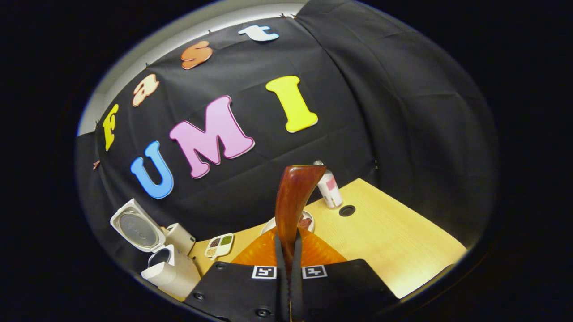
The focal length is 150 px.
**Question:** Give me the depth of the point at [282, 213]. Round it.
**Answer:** 4 in

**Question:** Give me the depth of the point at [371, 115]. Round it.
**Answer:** 25 in

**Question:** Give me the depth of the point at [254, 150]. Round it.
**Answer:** 24 in

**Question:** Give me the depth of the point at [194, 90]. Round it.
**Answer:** 19 in

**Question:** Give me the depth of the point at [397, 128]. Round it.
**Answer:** 21 in

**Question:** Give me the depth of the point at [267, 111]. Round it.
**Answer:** 23 in

